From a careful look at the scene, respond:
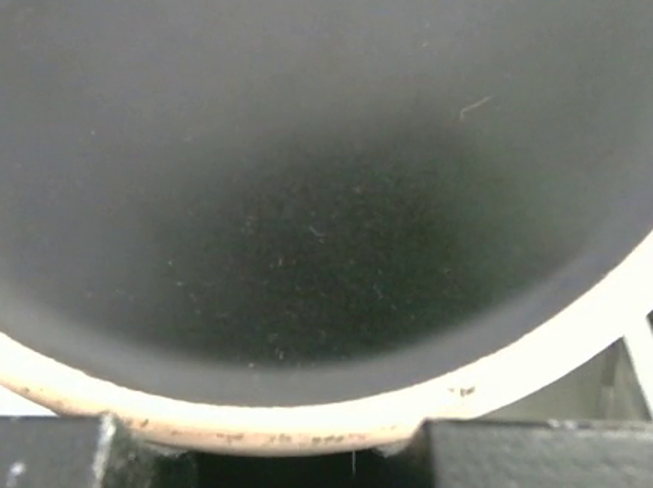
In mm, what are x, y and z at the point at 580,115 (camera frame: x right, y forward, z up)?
(32, 76, 16)

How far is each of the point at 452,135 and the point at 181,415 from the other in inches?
1.92

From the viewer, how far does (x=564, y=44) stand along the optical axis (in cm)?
7.7

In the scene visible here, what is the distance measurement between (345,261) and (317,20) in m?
0.03

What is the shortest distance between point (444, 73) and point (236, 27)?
0.092ft

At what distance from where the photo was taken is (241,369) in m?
0.07

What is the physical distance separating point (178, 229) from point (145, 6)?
0.03 meters

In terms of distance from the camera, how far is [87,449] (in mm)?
33

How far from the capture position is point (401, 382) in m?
0.07

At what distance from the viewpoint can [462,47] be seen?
0.08 metres

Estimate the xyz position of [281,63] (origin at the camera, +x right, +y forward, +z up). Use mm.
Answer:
(-6, 77, 24)

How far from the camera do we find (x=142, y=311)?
7.4 centimetres

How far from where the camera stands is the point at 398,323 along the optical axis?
0.07 metres

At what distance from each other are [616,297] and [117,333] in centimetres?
6.3

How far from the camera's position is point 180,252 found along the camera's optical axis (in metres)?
0.07

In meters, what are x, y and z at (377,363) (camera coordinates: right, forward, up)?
(0.006, 0.073, -0.015)

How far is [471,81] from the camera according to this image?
0.08 metres

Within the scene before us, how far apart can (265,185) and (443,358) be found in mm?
31
